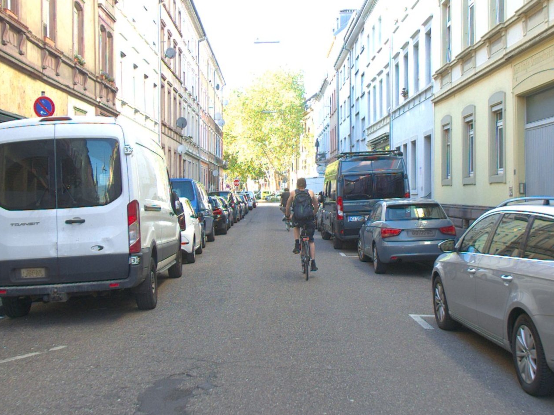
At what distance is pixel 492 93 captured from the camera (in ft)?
60.3

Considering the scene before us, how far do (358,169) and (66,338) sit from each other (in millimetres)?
12057

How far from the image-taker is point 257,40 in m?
36.1

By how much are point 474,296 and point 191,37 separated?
48934mm

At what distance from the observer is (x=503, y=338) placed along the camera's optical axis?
253 inches

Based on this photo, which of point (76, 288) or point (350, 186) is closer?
point (76, 288)

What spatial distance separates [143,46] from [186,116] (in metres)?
17.3

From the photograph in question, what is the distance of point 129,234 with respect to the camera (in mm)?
8874

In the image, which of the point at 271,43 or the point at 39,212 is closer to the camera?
the point at 39,212

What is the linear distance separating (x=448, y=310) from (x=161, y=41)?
108 feet

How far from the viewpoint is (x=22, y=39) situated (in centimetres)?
1702

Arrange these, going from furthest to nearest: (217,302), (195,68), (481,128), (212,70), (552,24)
(212,70)
(195,68)
(481,128)
(552,24)
(217,302)

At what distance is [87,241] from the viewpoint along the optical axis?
8.76m

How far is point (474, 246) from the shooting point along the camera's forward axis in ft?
24.9

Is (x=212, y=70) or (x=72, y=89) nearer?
(x=72, y=89)

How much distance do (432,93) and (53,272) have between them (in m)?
19.0

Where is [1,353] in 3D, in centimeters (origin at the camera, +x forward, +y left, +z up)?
(756, 291, -146)

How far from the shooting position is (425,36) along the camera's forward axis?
86.4 feet

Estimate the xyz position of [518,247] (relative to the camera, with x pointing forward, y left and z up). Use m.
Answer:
(6.15, -2.12, -0.33)

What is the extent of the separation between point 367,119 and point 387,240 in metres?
28.9

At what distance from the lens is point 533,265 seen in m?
5.62

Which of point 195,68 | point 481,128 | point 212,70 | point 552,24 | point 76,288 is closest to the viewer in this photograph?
point 76,288

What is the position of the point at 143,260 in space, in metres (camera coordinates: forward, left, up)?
(8.88, 1.66, -0.63)
